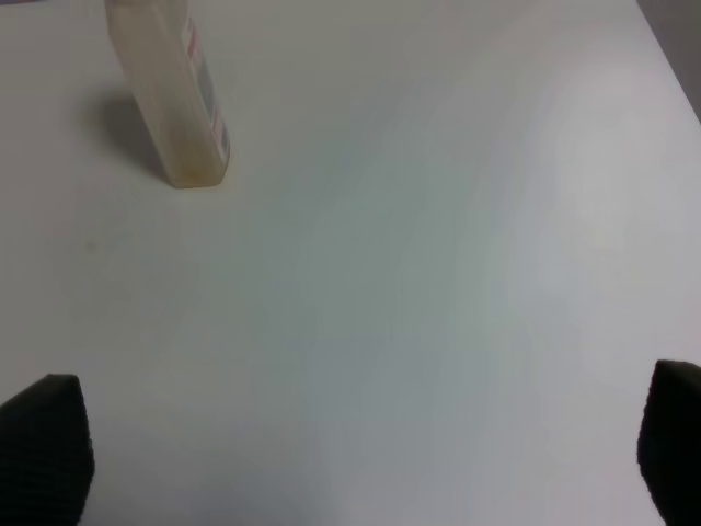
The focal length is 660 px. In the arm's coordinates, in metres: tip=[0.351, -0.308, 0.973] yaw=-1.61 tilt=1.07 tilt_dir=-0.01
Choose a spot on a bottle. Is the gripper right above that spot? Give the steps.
Bottle: pixel (173, 104)
Spot straight below the gripper: below the image
Error right in the image ≈ -0.127 m
Error up in the image ≈ 0.313 m
Image right, in the arm's axes = (cos(yaw), sin(yaw)) = (cos(-1.61), sin(-1.61)) = (-0.039, -0.999)
Image up, in the arm's axes = (-sin(yaw), cos(yaw)) = (0.999, -0.039)
Move = error right * image right + error up * image up = -0.127 * (-0.039, -0.999) + 0.313 * (0.999, -0.039) = (0.318, 0.115) m
New position = tip + move = (0.351, -0.308) + (0.318, 0.115) = (0.669, -0.193) m
Distance to move = sqrt(0.318^2 + 0.115^2) = 0.338 m
Lined up (within 0.02 m)? 0.338 >= 0.02, so no
